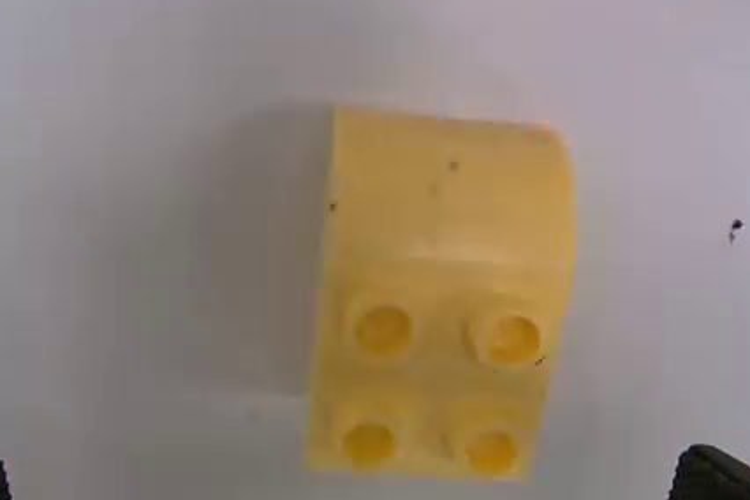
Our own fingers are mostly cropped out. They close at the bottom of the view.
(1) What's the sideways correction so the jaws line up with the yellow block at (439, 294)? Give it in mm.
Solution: Roughly 12 millimetres to the right.
